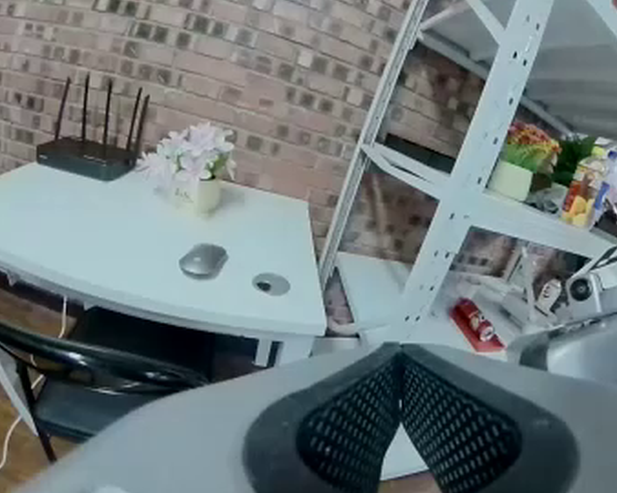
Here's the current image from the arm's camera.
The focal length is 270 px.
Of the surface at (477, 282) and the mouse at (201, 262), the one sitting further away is the surface at (477, 282).
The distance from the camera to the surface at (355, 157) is 87.6 centimetres.
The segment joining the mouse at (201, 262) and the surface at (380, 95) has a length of 69.9 centimetres.
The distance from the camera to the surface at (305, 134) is 88.6 centimetres.
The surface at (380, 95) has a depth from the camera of 77.6 centimetres.
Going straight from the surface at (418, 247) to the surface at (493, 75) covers 89.9 centimetres.
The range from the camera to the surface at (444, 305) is 78.4 centimetres.
